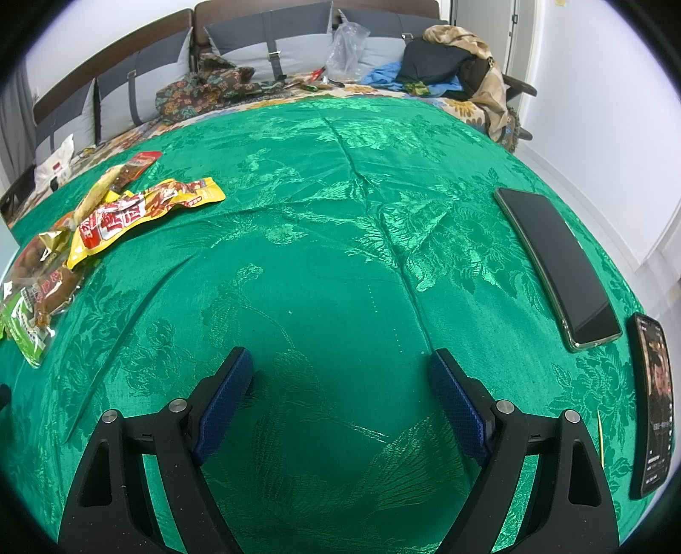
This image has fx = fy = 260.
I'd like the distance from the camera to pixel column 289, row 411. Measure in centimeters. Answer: I'd estimate 10.4 centimeters.
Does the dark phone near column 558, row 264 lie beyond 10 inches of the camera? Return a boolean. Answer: false
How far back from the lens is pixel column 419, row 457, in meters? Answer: Close to 0.090 meters.
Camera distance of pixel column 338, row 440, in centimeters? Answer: Its depth is about 9.6 centimeters.
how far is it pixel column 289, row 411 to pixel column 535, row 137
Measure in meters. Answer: roughly 2.435 meters
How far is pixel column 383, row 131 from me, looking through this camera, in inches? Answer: I'd estimate 11.6 inches.
